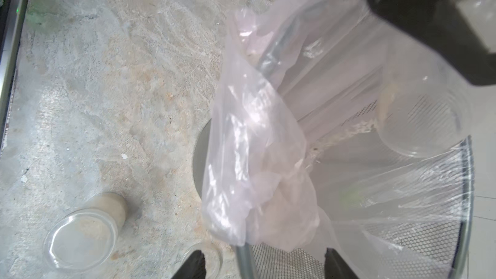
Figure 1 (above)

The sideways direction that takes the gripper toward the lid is left.
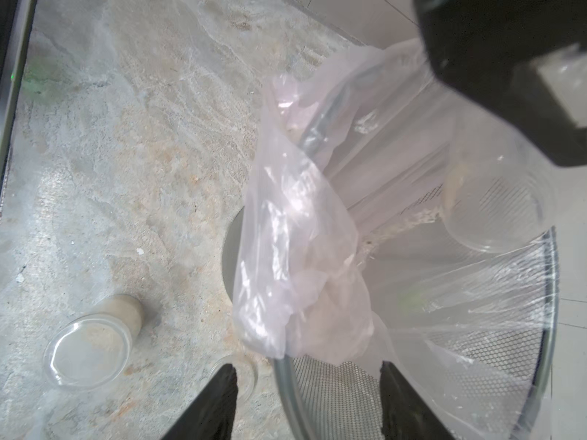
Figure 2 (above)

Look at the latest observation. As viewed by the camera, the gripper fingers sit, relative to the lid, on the right.
